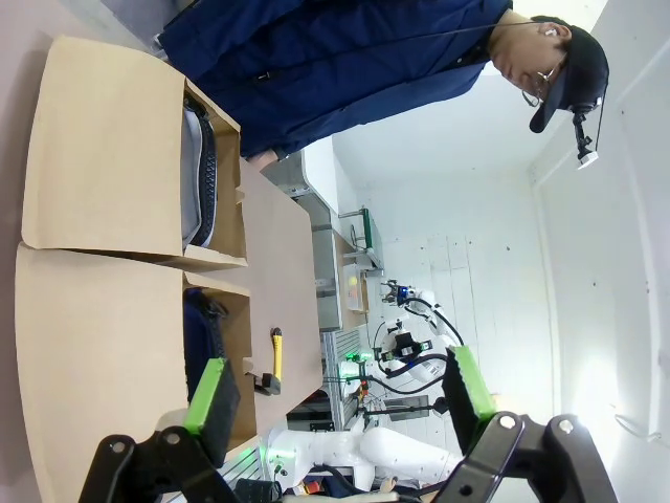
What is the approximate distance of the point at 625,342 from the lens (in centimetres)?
211.6

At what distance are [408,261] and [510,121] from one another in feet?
5.478

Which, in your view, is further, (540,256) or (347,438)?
(540,256)

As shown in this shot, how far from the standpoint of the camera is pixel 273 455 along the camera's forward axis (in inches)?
39.71

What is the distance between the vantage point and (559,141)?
2920 millimetres

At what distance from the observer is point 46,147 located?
0.253m

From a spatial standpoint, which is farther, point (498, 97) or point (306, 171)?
point (498, 97)

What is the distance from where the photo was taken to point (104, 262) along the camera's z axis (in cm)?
31.3

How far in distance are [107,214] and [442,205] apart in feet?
12.058

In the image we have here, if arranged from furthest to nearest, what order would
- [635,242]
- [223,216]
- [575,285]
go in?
[575,285] > [635,242] > [223,216]

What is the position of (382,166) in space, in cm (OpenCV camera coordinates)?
(45.2, -85.9, 350.3)

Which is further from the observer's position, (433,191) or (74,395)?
(433,191)

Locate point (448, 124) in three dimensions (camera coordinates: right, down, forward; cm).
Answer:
(92.6, -108.1, 287.2)

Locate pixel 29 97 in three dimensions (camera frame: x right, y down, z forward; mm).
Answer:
(-309, -161, 270)

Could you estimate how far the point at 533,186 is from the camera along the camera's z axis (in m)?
3.543

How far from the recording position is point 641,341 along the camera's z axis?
6.322 ft

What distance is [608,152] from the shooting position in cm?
221.9

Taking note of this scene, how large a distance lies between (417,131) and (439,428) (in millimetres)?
2590

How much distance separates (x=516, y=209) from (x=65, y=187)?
154.75 inches

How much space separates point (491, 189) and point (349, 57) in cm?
340.9

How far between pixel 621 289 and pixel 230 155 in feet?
9.159

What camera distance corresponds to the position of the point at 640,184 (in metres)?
1.901

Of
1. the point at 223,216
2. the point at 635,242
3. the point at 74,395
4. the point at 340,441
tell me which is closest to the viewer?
the point at 74,395
